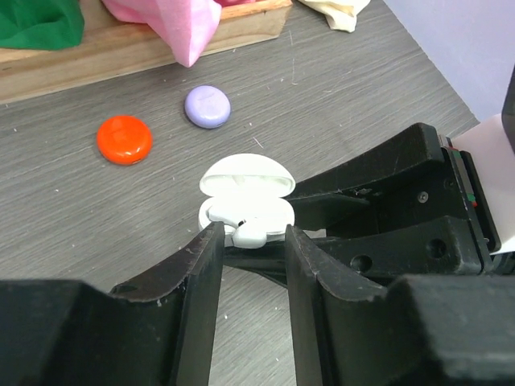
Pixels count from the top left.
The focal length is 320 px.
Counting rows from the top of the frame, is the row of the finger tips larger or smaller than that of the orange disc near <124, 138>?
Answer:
larger
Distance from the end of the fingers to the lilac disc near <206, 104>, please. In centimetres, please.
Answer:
22.1
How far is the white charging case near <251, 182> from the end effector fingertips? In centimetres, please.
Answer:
2.4
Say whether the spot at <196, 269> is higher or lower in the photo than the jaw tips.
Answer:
lower
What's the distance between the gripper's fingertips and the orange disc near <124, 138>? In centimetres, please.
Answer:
20.1
